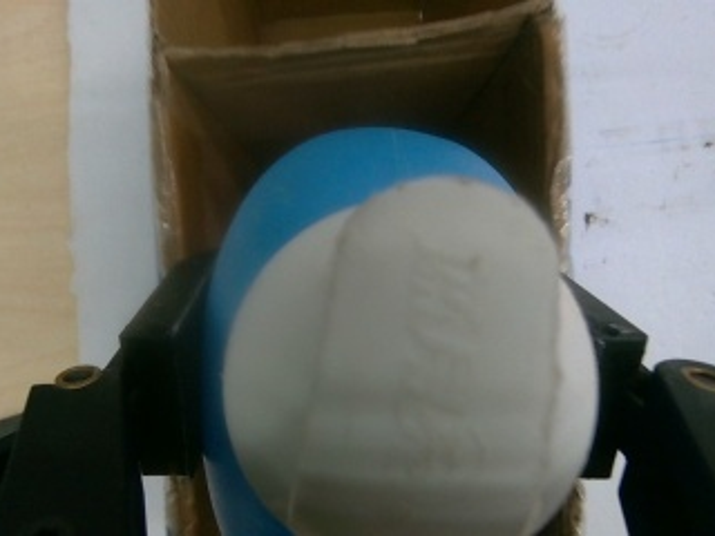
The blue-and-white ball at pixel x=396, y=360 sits 6.1 centimetres from the camera.
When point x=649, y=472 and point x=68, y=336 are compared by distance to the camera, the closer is point x=649, y=472.
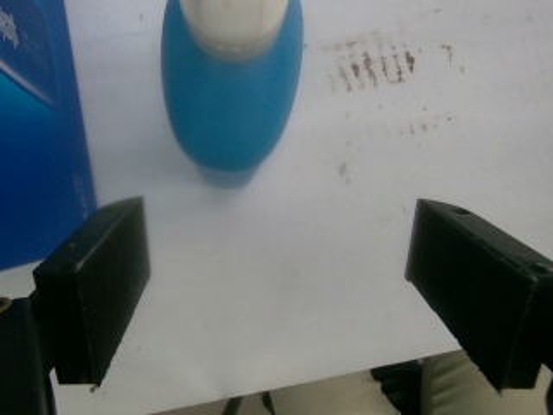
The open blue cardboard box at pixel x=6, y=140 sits 17.0 centimetres from the camera.
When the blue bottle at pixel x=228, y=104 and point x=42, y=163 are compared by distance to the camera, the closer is the blue bottle at pixel x=228, y=104.
